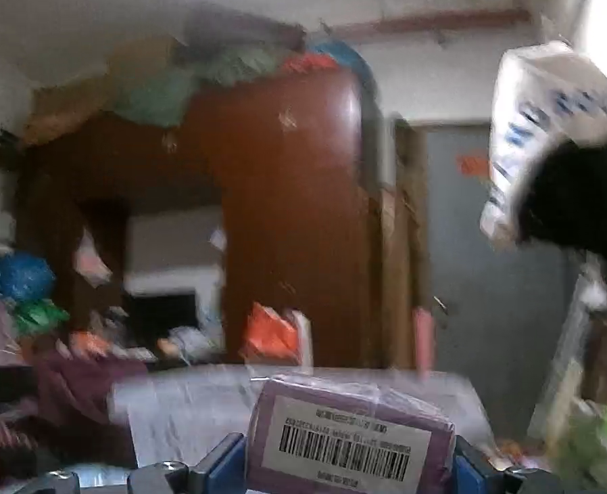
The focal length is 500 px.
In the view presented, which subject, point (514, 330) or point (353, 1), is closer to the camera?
point (514, 330)

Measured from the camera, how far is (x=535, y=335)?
2454 mm

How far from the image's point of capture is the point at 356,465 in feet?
0.373

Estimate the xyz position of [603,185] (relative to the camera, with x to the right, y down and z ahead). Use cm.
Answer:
(77.9, -18.7, 115.4)

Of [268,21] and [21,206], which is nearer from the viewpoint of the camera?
[268,21]

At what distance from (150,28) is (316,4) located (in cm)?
122.7

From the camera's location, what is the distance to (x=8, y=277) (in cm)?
290.9

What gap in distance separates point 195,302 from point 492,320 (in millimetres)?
1782

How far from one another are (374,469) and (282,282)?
2.511 metres

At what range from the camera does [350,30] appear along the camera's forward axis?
318.9cm

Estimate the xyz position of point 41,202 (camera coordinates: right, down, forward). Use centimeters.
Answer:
(-192.2, -38.3, 335.2)

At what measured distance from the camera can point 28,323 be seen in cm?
284.6

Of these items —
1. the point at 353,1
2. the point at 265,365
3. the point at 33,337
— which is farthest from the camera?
the point at 353,1

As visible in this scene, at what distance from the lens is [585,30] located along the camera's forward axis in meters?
1.567

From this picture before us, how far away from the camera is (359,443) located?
0.378 ft

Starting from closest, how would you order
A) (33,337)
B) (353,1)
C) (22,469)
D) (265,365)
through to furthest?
(22,469) < (265,365) < (33,337) < (353,1)

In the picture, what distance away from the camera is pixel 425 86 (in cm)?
308.7

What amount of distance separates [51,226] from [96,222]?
1.158 feet

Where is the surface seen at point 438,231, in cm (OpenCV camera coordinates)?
(73.4, -9.3, 270.4)

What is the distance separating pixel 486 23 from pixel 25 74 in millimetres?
3742

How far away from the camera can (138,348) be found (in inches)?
122.06

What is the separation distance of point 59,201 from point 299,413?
362.2cm

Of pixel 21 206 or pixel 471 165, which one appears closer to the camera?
pixel 471 165
